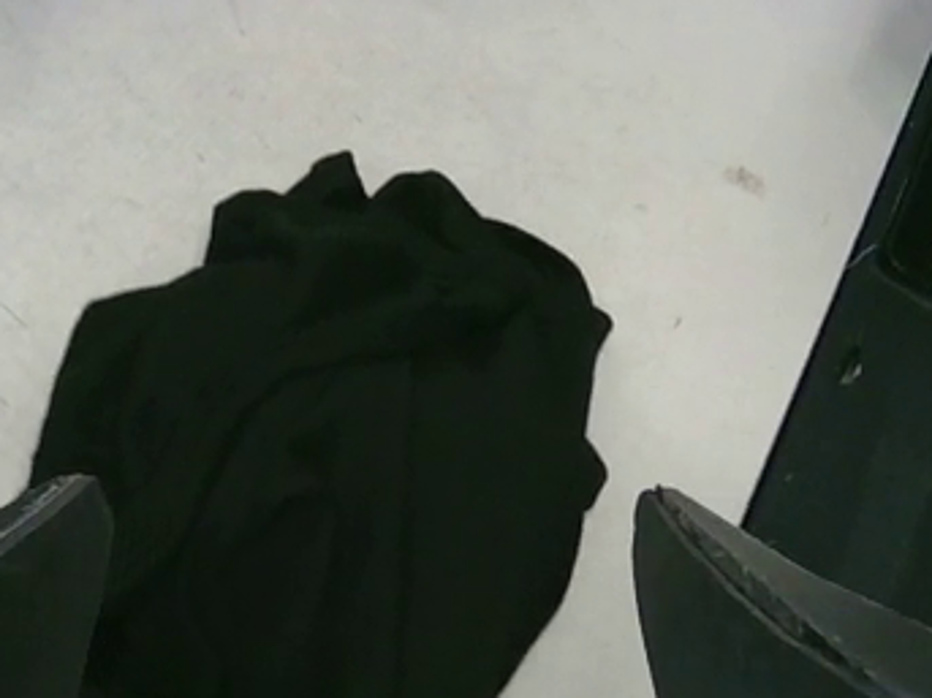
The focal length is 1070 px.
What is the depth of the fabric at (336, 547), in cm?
36.5
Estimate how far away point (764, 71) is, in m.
0.52
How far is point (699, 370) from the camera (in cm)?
44.9
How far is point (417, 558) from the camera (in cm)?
35.7
